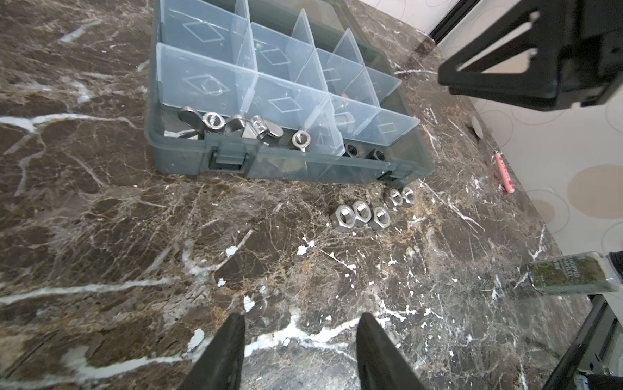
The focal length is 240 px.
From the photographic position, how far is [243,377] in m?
0.159

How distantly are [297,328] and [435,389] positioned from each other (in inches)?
6.03

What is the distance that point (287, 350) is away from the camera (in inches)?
7.04

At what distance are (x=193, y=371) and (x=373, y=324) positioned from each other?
59 millimetres

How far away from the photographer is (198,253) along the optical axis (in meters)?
0.174

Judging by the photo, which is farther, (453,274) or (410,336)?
(453,274)

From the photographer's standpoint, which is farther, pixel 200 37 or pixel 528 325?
pixel 528 325

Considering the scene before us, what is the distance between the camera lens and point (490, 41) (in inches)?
7.31

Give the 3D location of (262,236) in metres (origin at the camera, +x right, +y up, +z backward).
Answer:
(-0.043, -0.033, -0.204)

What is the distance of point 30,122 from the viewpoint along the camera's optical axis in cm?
15.2

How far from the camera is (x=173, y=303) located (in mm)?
154

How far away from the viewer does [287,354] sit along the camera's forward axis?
0.583ft

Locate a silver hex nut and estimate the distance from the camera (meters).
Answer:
(361, 211), 0.269 meters

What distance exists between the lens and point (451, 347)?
0.864 feet

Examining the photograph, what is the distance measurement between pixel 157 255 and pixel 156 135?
76 millimetres

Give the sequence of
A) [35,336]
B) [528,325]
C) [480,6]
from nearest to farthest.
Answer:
[35,336]
[528,325]
[480,6]

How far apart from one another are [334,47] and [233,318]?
1.143 feet

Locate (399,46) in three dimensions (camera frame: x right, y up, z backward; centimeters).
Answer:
(19.7, 31.4, -54.4)
